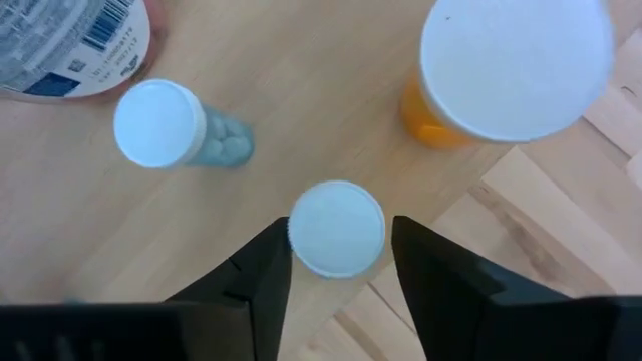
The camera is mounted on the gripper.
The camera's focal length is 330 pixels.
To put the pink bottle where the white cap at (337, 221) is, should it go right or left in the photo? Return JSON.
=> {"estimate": "right"}
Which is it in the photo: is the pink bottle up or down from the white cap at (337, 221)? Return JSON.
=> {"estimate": "up"}
